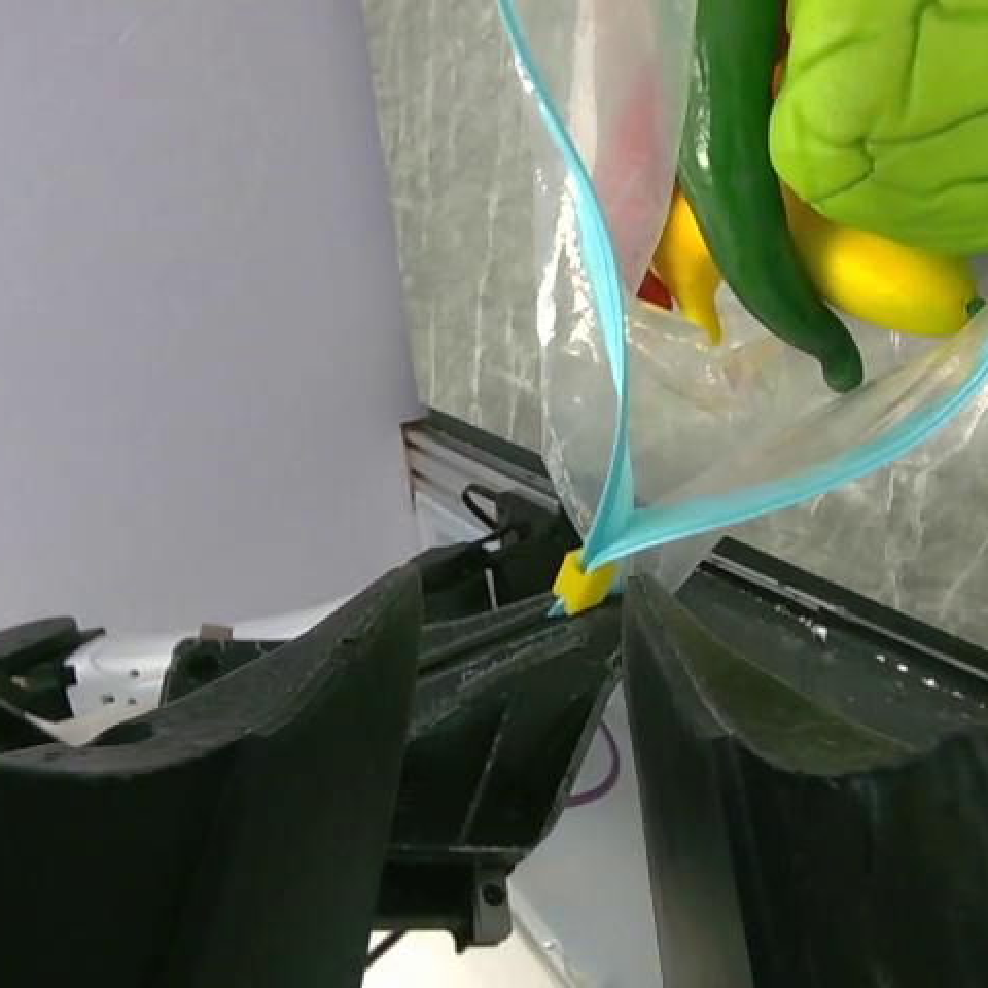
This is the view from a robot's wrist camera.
the food at pixel (939, 124) side relative to gripper (left/right): Right.
